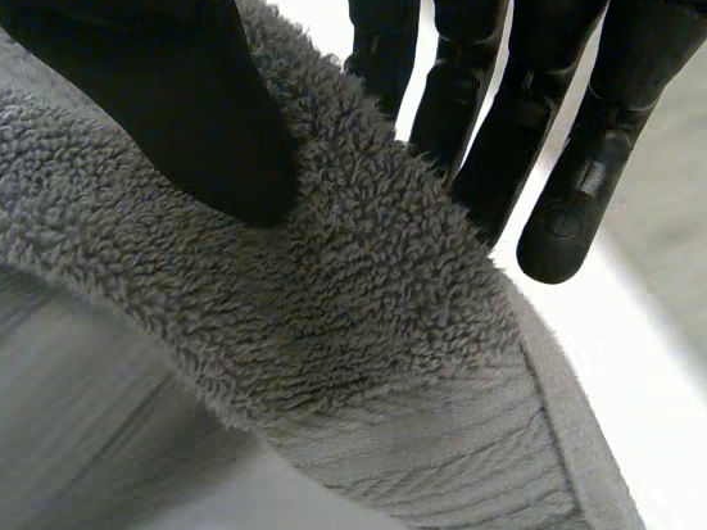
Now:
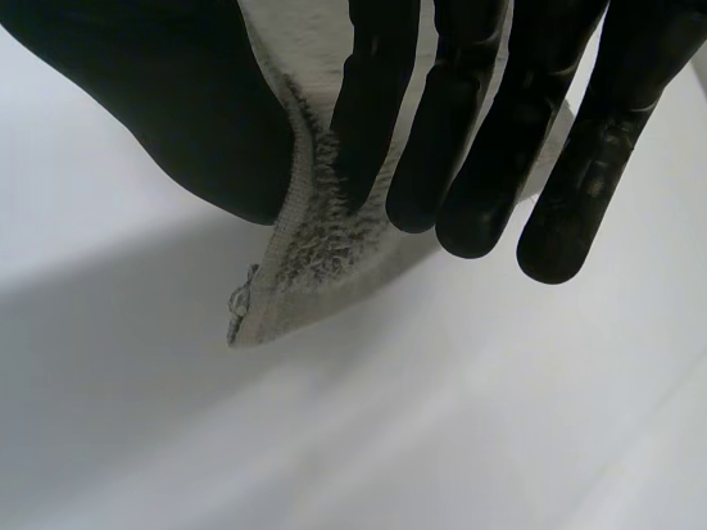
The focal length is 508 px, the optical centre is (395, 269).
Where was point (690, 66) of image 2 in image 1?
[655, 302]
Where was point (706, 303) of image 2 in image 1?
out of view
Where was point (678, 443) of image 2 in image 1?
out of view
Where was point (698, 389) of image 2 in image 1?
out of view
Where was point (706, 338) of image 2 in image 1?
out of view
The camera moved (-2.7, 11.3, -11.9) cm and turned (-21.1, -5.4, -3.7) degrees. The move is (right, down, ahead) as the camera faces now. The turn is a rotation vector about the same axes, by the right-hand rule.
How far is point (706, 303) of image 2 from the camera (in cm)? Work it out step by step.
Same point in image 1: out of view, so can't triangulate
Depth ≈ 50.0 cm
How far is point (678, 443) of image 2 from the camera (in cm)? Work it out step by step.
Same point in image 1: out of view, so can't triangulate
Depth ≈ 41.5 cm
